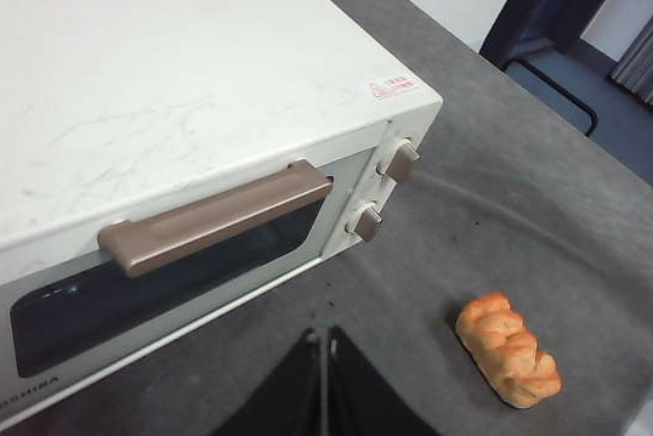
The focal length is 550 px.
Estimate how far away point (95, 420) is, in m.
0.385
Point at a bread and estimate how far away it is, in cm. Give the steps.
Location: (507, 347)
Edges: (481, 372), (532, 333)
Span in pixels = √((532 - 481)² + (372 - 333)²) = 64 px
Actual span ≈ 6.0 cm
Depth = focal length × actual span / span in pixels = 550 × 6.0 / 64 = 51.6 cm
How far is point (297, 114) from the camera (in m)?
0.349
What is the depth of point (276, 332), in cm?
48.0
